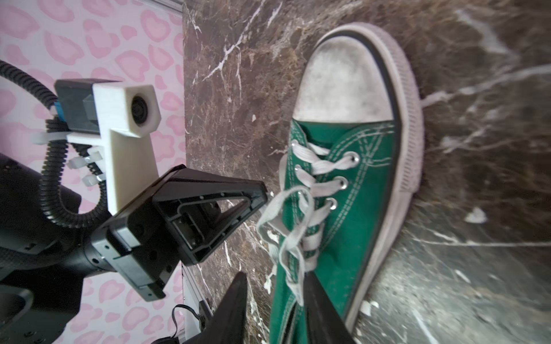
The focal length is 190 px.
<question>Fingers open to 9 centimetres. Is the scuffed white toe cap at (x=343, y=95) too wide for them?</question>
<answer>No.</answer>
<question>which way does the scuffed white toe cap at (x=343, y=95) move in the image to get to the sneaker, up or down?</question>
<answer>down</answer>
